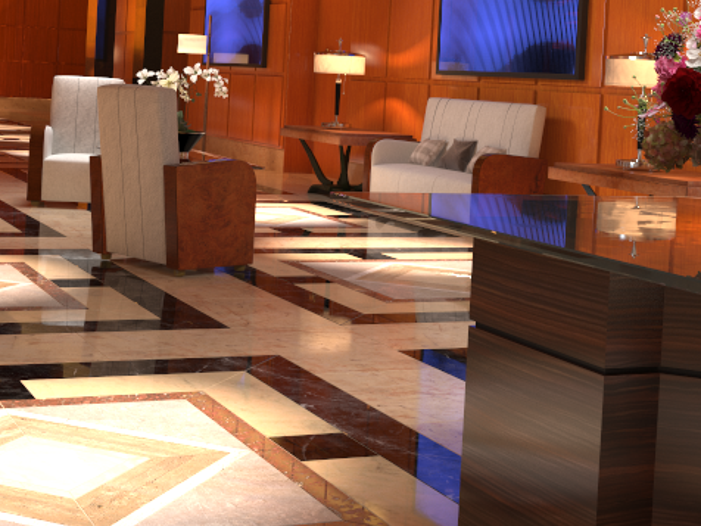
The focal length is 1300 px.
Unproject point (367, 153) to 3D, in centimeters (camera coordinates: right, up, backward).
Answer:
(14, 89, -1063)

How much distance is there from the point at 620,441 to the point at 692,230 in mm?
595

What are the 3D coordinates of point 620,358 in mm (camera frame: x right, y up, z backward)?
(543, -188, -2721)

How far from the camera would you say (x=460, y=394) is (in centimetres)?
458

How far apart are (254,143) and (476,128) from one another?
530cm

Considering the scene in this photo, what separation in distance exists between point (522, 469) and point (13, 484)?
4.14 ft

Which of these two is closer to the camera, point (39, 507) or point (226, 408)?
point (39, 507)

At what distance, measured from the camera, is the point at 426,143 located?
1038 centimetres

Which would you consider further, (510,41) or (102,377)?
(510,41)

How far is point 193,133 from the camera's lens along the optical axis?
27.8ft

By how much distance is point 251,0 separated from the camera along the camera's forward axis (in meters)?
14.7

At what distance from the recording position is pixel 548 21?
31.2ft

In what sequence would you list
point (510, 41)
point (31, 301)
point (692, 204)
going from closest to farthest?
point (692, 204) < point (31, 301) < point (510, 41)

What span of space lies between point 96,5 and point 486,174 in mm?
10228

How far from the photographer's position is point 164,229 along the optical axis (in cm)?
665

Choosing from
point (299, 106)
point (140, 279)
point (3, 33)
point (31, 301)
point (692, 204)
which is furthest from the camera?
point (3, 33)

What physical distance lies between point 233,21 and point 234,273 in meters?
8.80

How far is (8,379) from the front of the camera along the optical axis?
4350 mm

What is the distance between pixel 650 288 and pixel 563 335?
215 mm

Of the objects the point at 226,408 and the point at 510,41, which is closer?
the point at 226,408

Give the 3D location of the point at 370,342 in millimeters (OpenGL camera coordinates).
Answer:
(77, -314, -5345)

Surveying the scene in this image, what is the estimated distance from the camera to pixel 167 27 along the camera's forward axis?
2026cm

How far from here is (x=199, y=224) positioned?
6652mm
